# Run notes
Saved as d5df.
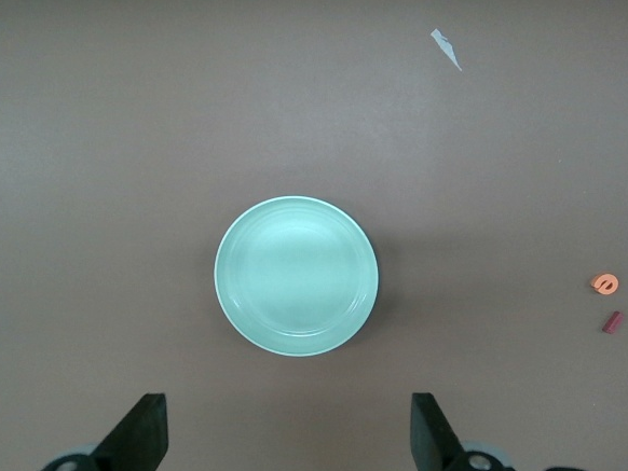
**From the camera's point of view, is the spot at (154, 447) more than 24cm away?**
no

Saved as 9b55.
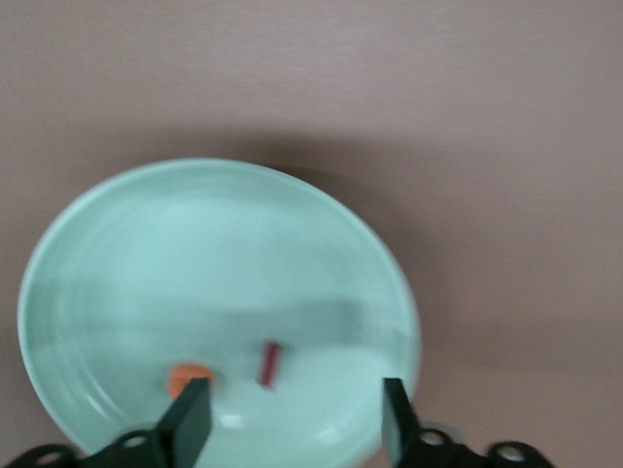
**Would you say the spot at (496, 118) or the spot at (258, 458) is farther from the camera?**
spot at (258, 458)

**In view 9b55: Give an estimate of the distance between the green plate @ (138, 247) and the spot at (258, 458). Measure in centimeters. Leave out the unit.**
14.1

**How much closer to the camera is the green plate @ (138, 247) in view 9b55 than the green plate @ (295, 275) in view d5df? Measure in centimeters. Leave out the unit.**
31.0

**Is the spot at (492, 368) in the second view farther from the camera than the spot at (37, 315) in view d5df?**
no

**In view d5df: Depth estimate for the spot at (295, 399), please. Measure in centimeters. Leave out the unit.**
54.9

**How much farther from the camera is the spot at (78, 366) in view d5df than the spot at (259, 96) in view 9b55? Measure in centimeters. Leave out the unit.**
37.3

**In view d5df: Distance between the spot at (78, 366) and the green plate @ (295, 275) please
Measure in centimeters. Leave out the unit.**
33.3

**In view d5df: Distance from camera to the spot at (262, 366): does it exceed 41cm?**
yes

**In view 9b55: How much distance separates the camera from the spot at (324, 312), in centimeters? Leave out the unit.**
22.3

